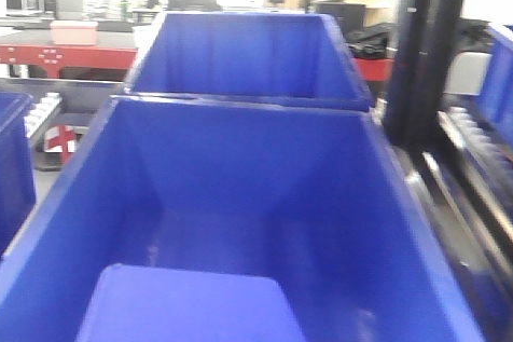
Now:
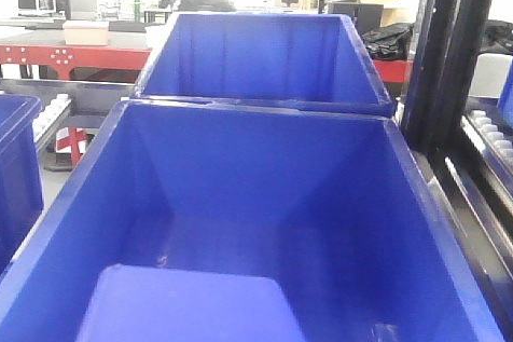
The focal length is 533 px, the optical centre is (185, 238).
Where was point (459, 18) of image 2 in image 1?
[436, 18]
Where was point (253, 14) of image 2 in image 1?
[239, 14]
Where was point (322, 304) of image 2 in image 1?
[306, 292]
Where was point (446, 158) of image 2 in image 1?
[426, 153]
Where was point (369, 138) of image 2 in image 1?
[349, 133]
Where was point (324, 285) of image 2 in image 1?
[308, 274]
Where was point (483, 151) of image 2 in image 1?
[462, 147]
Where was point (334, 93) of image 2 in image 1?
[317, 89]
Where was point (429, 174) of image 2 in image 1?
[409, 169]
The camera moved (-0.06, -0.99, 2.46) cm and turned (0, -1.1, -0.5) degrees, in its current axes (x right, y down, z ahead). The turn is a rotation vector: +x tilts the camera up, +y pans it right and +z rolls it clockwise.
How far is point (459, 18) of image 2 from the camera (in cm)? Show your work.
Same point in image 1: (436, 18)
Lens distortion: small
Corrected for the turn = (436, 18) rotated by (0, 1.1, 0.5) degrees = (451, 18)
Parallax in x = 451 − 459 = -8 px, too small to triangulate
Depth by eye ≈ 90.4 cm
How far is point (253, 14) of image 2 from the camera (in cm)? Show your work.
Same point in image 1: (239, 14)
Lens distortion: small
Corrected for the turn = (239, 14) rotated by (0, 1.1, 0.5) degrees = (251, 14)
Parallax in x = 251 − 253 = -2 px, too small to triangulate
Depth by eye ≈ 106.6 cm
